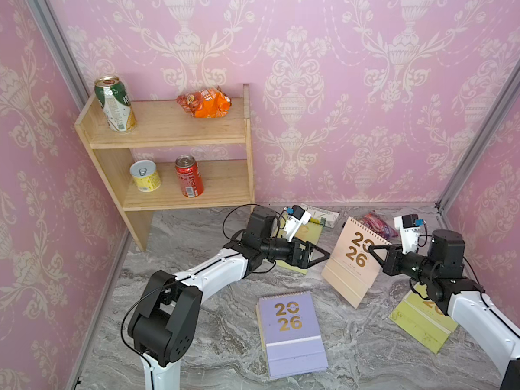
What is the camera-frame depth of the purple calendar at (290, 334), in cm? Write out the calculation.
Physical span ≈ 16.4 cm
Edge pixels: (259, 339), (320, 330)
Apparent span = √((320 − 259)² + (339 − 330)²) = 62 px
Focal length ≈ 320 px
Distance = focal length × physical span ÷ apparent span = 320 × 16.4 ÷ 62 = 84.6 cm
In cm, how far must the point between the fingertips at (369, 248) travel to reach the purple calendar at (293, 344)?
32.5
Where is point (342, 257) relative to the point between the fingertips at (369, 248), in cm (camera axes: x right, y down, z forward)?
-5.9, 2.7, 6.3
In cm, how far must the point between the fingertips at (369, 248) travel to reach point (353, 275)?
9.3
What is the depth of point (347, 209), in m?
1.221
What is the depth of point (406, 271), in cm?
74.6
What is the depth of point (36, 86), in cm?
75.3
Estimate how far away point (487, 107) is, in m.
0.958
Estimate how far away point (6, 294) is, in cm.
68.0
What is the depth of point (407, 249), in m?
0.752
